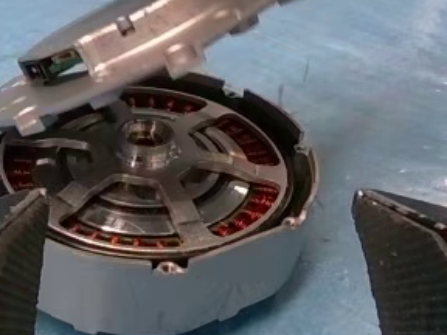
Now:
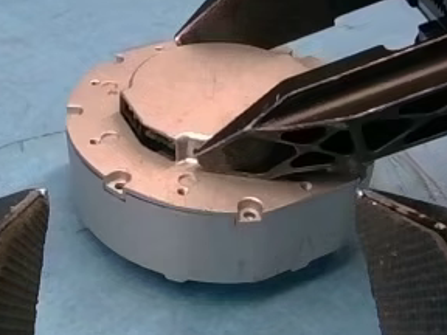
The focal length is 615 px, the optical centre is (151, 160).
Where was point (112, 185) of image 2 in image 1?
moved
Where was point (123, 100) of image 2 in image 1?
moved
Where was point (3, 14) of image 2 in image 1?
out of view
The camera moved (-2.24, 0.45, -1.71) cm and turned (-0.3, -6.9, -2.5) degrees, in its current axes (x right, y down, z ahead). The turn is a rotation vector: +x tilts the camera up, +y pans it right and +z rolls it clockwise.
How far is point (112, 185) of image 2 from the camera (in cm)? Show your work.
Same point in image 1: it moved, so can't triangulate
Depth by eye ≈ 16.3 cm
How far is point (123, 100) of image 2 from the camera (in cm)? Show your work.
Same point in image 1: it moved, so can't triangulate
Depth by eye ≈ 18.1 cm
